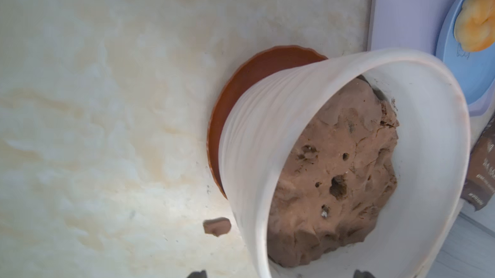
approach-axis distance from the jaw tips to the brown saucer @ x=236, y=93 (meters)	0.180
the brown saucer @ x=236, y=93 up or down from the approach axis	up
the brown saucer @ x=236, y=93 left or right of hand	left
